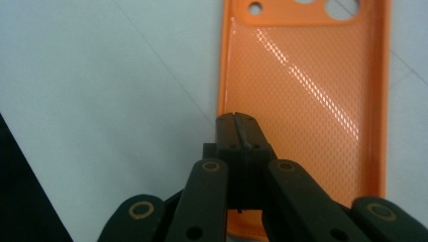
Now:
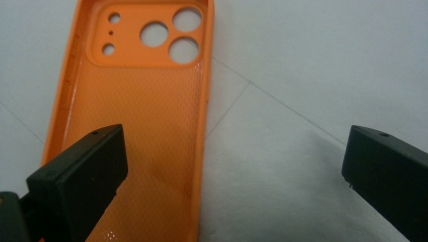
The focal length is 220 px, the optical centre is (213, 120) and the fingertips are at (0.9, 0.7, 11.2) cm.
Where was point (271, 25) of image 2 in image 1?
out of view
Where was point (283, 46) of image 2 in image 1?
out of view
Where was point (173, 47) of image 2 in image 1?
[327, 3]
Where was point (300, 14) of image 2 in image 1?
out of view
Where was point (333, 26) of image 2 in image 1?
out of view
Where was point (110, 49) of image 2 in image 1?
[257, 8]
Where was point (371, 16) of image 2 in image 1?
out of view
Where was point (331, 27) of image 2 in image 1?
out of view
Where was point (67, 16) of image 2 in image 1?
out of view
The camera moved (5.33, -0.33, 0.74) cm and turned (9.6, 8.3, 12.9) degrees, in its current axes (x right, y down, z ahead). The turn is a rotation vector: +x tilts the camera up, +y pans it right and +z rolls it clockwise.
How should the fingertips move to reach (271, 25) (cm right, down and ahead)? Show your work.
Match in image 1: out of view, so can't triangulate
Depth by eye ≈ 12.2 cm
Right of the camera = (x - centre x) * depth / focal length = (271 - 213) * 12.2 / 220 = 3.2 cm
Down from the camera = (y - centre y) * depth / focal length = (25 - 120) * 12.2 / 220 = -5.3 cm
From the fingertips = (right, down, depth) - fingertips = (3.2, -5.3, 12.2) - (0.9, 0.7, 11.2) = (2.3, -6.0, 1.0) cm
Would closing now pinch that exact spot? no
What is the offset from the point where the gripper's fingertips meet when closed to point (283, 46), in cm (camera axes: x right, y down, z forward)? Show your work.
Match in image 1: out of view, so can't triangulate
Depth by eye ≈ 11.9 cm
Right of the camera = (x - centre x) * depth / focal length = (283 - 213) * 11.9 / 220 = 3.8 cm
Down from the camera = (y - centre y) * depth / focal length = (46 - 120) * 11.9 / 220 = -4.0 cm
From the fingertips = (right, down, depth) - fingertips = (3.8, -4.0, 11.9) - (0.9, 0.7, 11.2) = (2.9, -4.7, 0.7) cm
Would closing now pinch that exact spot? no
